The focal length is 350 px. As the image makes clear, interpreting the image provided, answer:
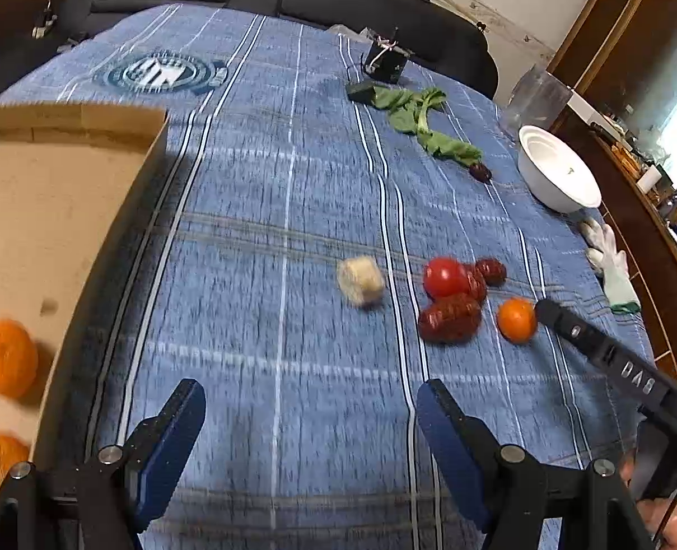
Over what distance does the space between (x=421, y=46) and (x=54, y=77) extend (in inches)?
48.33

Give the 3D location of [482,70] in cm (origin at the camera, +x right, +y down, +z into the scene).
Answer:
(58.1, -80.9, 110.2)

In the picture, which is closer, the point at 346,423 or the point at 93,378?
the point at 93,378

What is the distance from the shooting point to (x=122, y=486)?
5.8 centimetres

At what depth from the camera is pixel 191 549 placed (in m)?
0.10

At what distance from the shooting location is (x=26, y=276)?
0.13m

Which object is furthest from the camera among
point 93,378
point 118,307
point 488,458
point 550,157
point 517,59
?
point 517,59

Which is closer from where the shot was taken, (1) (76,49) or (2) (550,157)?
(1) (76,49)

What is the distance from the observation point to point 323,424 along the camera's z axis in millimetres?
154

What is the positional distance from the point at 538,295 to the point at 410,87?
36.6cm

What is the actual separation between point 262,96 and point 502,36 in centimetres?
146.3

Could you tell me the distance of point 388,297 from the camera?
214 millimetres

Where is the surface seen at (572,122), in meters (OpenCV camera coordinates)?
(0.815, -0.531, 0.902)

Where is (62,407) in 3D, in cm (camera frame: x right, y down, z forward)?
(-11.6, 5.5, 10.2)

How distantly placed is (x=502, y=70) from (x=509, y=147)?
1189mm

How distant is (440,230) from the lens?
0.892ft

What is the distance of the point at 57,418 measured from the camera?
0.10 metres

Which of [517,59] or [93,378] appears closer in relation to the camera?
[93,378]

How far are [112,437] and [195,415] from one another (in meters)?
0.06

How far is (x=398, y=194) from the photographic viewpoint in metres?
0.28

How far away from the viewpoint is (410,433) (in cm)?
16.6

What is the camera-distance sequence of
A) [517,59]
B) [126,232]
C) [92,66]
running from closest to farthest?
1. [126,232]
2. [92,66]
3. [517,59]

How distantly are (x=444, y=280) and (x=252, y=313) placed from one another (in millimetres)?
121
